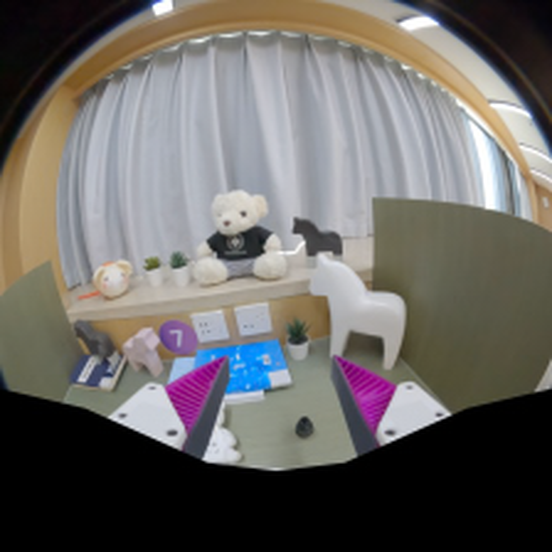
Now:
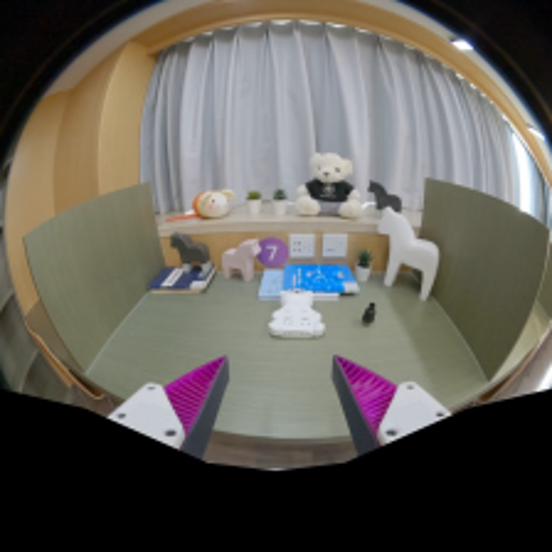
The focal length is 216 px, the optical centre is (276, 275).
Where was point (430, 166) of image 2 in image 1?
[375, 180]
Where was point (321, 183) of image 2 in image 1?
[225, 236]
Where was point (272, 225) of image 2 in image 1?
[168, 305]
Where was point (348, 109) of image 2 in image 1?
[266, 129]
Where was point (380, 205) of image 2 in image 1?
[312, 251]
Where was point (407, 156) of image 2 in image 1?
[346, 173]
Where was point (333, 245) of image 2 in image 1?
[251, 319]
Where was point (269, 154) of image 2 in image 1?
[179, 201]
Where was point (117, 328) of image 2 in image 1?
hidden
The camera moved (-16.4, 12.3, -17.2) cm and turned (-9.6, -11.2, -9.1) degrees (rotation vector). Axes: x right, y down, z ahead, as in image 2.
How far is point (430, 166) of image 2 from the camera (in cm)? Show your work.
In image 1: (375, 180)
Lens distortion: too large to triangulate
Estimated depth ≈ 91.6 cm
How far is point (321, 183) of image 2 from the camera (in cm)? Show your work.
In image 1: (225, 236)
Lens distortion: too large to triangulate
Estimated depth ≈ 72.6 cm
